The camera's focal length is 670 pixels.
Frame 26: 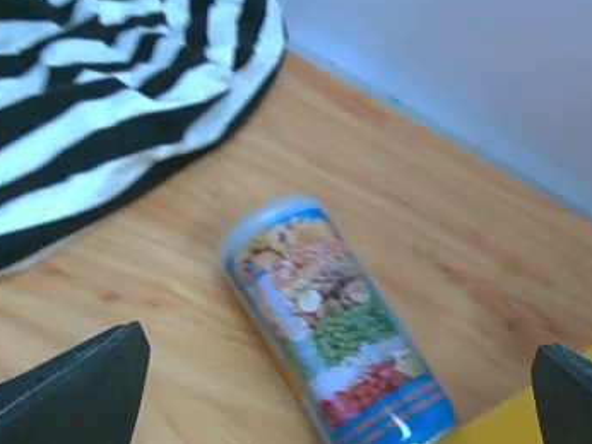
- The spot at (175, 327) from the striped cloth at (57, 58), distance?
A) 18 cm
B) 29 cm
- A) 18 cm
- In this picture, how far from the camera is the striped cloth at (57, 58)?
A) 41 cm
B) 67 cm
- A) 41 cm
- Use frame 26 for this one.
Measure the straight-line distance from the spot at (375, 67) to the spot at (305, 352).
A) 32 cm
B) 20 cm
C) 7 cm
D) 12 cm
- A) 32 cm
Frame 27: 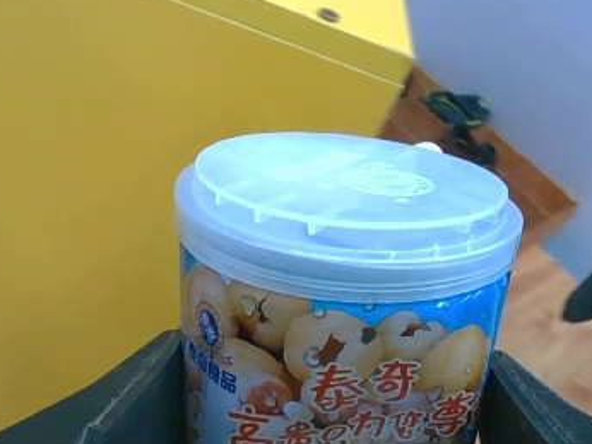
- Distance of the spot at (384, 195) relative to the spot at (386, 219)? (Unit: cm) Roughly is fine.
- 1 cm
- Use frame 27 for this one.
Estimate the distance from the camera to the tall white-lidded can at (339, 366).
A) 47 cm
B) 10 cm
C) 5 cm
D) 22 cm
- B) 10 cm
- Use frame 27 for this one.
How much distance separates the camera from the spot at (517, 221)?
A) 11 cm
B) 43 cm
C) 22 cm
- A) 11 cm
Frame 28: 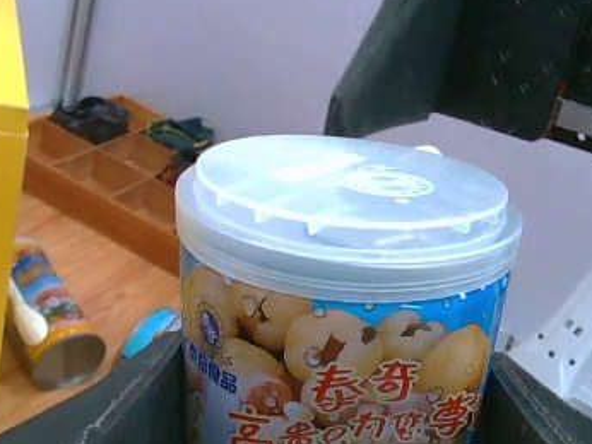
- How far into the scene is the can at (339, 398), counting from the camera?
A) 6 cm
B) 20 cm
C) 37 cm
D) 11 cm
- D) 11 cm
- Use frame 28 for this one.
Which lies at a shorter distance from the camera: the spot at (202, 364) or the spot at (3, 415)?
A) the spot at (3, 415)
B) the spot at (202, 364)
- B) the spot at (202, 364)
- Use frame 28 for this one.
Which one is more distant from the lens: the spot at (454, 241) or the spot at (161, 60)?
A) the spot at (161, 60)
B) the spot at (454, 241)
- A) the spot at (161, 60)
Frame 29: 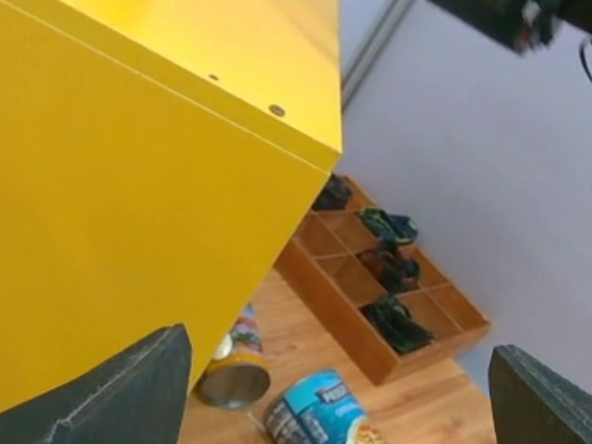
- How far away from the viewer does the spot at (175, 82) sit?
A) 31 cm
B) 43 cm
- A) 31 cm
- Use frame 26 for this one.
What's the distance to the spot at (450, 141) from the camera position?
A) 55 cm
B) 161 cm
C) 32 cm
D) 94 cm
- A) 55 cm
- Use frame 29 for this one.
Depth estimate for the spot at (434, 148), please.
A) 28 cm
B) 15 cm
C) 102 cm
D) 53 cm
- C) 102 cm
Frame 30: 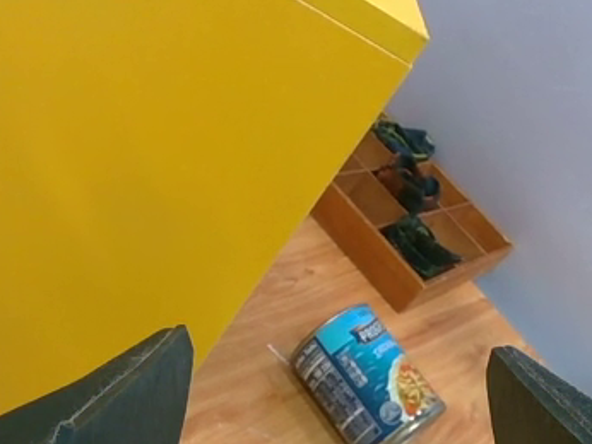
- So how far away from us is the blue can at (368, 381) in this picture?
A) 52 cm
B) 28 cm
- A) 52 cm
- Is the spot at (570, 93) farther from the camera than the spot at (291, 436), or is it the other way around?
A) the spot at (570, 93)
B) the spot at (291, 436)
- A) the spot at (570, 93)
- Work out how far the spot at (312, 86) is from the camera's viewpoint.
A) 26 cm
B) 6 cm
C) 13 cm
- A) 26 cm
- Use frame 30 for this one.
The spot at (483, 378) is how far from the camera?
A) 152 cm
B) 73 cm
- B) 73 cm
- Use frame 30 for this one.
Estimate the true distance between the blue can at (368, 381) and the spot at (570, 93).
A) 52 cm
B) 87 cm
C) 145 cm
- A) 52 cm
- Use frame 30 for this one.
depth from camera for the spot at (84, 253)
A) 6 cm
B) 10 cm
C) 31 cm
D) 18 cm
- C) 31 cm
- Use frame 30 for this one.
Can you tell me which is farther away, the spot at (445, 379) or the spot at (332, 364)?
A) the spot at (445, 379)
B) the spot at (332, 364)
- A) the spot at (445, 379)
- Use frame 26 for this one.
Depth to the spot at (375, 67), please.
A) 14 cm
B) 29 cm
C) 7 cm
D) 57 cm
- D) 57 cm
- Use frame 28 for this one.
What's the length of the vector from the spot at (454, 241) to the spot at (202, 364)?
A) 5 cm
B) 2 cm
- A) 5 cm
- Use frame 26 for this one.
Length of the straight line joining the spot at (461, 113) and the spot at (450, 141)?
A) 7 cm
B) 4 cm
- B) 4 cm
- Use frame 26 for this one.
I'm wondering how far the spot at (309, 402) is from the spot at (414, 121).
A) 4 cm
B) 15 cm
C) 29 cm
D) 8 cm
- C) 29 cm
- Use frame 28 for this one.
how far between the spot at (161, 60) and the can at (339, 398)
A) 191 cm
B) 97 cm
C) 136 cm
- B) 97 cm
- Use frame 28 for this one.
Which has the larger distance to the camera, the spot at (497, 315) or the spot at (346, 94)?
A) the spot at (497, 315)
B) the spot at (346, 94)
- B) the spot at (346, 94)
